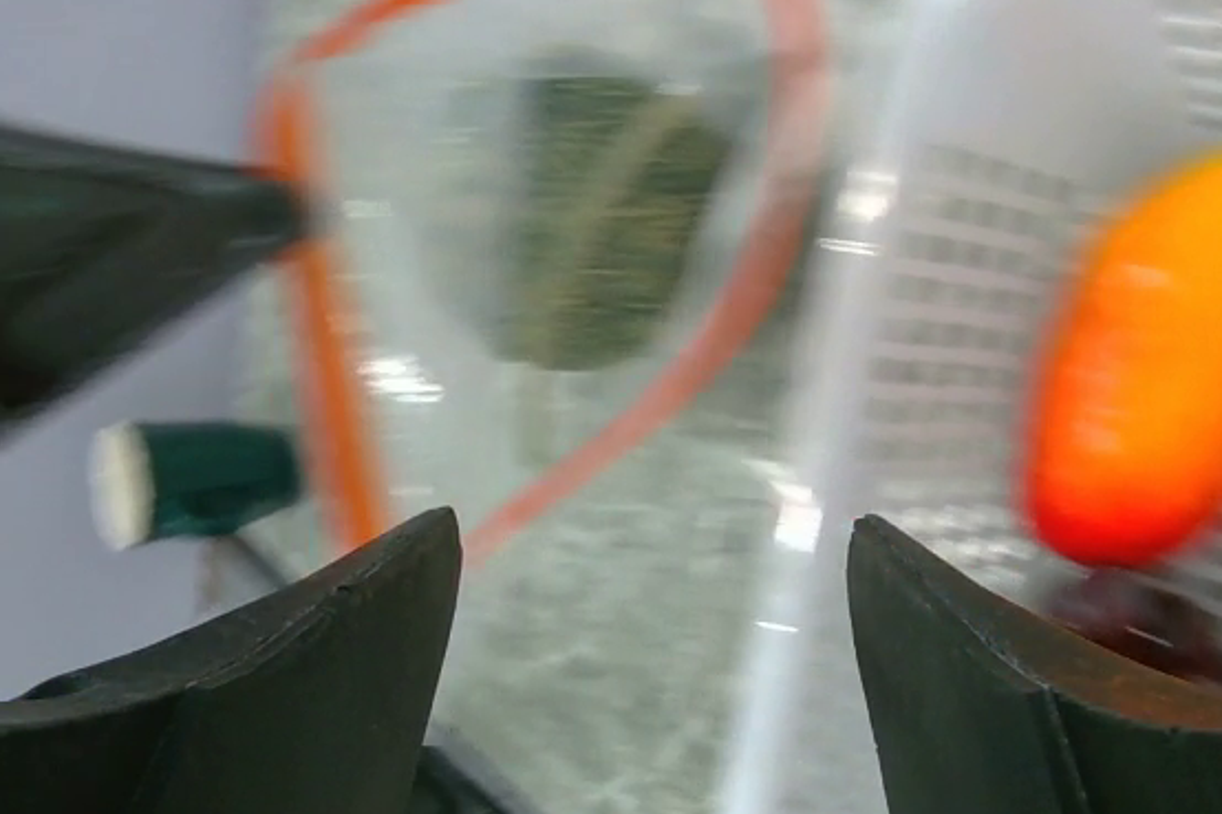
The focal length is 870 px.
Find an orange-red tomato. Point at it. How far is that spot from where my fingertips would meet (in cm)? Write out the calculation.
Where the fingertips would meet: pixel (648, 531), depth ≈ 14.9 cm
Orange-red tomato: pixel (1159, 373), depth ≈ 20.5 cm
Ahead = object depth - fingertip depth = 20.5 - 14.9 = 5.6 cm
Right of the fingertips ≈ 11.9 cm
Down from the fingertips ≈ -3.0 cm
Distance = √(ahead² + right² + down²) = √(5.6² + 11.9² + (-3.0)²) = 13.5 cm
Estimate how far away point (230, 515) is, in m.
0.60
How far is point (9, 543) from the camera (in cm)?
66.3
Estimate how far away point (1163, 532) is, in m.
0.21
